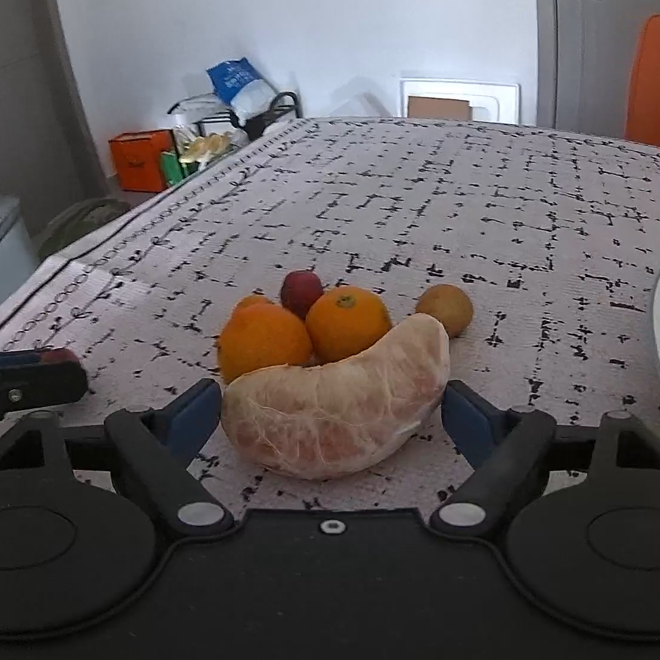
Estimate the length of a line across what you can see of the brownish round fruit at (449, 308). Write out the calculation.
True size ~ 2.5 cm
Endpoints: (426, 291), (469, 323)
Apparent size = sqrt((469 - 426)**2 + (323 - 291)**2) = 54 px
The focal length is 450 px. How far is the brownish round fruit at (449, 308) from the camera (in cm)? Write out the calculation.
Distance = focal length * true size / apparent size = 450 * 2.5 / 54 = 20.8 cm
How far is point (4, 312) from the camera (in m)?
0.268
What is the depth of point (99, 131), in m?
2.335
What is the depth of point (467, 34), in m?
1.399
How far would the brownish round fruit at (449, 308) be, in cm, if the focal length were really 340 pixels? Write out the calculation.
Distance = focal length * true size / apparent size = 340 * 2.5 / 54 = 15.7 cm
